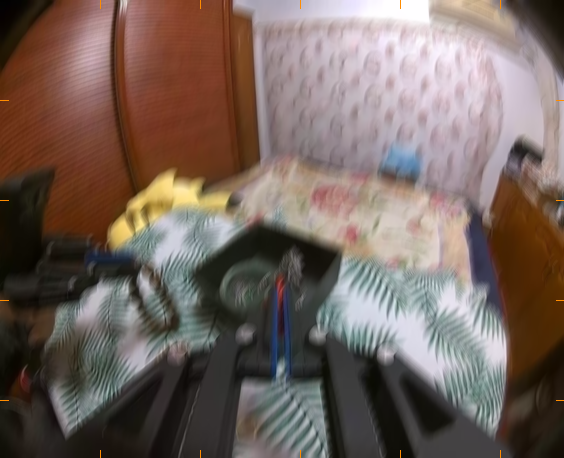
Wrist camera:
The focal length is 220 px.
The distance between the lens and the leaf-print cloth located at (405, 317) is 8.6 inches.
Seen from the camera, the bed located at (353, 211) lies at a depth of 38.3 inches.
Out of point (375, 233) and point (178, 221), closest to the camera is point (178, 221).
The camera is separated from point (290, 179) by 50.5 inches.
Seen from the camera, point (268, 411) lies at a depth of 6.1 inches.
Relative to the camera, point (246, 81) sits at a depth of 68.0 inches.
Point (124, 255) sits 7.0 inches from the camera.
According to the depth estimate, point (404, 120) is 56.5 inches from the camera.
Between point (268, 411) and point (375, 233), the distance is 31.7 inches.
